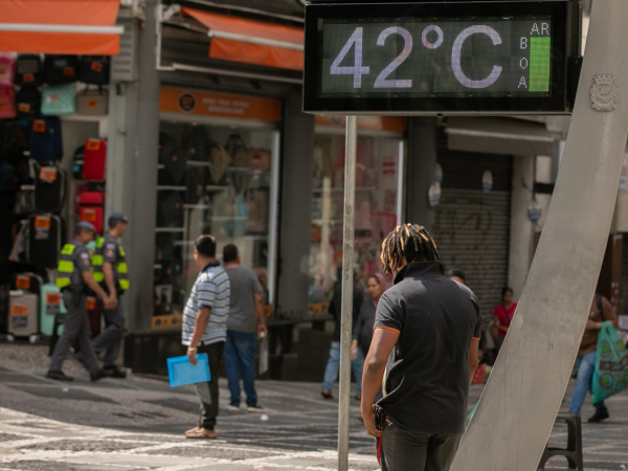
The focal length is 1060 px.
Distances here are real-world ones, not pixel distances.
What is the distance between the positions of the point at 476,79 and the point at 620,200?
20.2 metres

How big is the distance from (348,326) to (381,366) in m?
1.20

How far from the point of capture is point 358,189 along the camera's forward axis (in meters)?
18.1

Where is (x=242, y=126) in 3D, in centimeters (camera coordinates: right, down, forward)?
(-107, -163, 1571)

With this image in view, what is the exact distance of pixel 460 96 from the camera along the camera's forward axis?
5095mm

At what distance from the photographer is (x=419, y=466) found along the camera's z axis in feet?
15.5

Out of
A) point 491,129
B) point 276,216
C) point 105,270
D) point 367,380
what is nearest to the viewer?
point 367,380

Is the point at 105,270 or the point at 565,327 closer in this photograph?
the point at 565,327

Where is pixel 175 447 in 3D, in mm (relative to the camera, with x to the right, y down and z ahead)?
(-1151, 1759, 8785)

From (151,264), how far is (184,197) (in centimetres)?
130

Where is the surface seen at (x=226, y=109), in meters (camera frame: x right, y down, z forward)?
(-1.28, -1.84, 15.44)

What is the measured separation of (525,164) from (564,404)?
747 centimetres

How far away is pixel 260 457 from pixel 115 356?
16.3 ft

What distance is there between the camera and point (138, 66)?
13898 mm

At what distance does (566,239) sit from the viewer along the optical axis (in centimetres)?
506

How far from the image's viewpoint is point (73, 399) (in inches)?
442

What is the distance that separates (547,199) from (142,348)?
11.8 m

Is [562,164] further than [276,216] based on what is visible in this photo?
No

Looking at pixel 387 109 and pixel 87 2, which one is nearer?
pixel 387 109

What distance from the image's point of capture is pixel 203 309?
931cm

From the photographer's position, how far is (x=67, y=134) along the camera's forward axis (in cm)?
1418

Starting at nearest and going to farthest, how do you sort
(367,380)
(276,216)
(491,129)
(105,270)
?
(367,380) < (105,270) < (276,216) < (491,129)

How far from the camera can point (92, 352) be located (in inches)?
485
